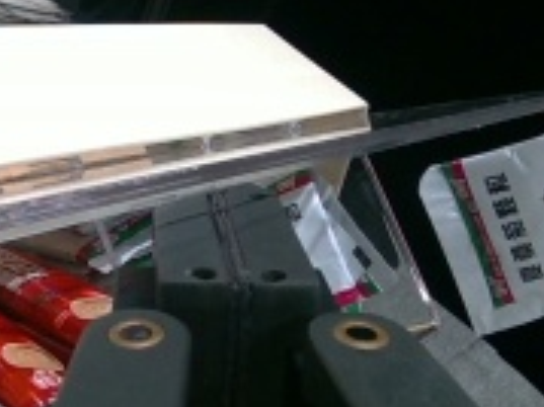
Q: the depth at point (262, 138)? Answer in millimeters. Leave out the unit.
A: 235
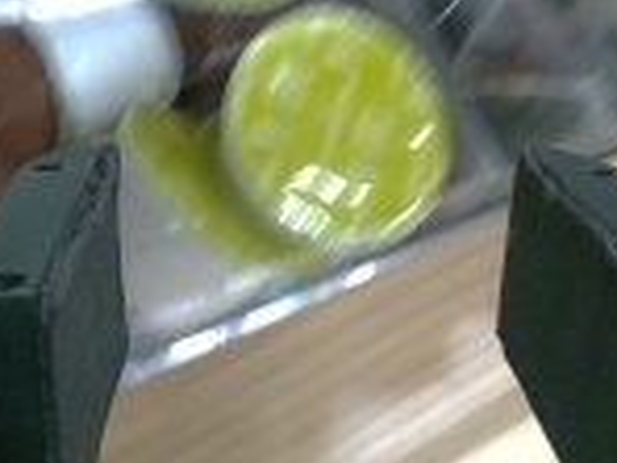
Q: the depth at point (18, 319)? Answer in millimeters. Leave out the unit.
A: 76
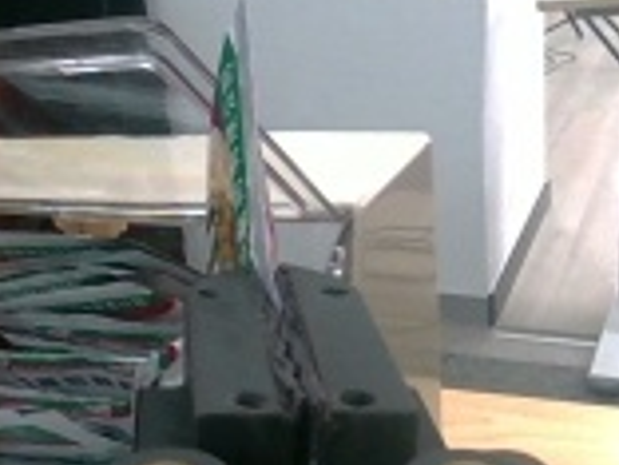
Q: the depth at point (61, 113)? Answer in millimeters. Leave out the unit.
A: 179
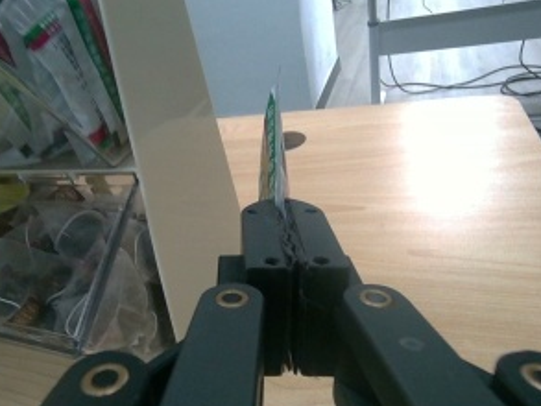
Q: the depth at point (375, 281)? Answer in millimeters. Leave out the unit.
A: 281
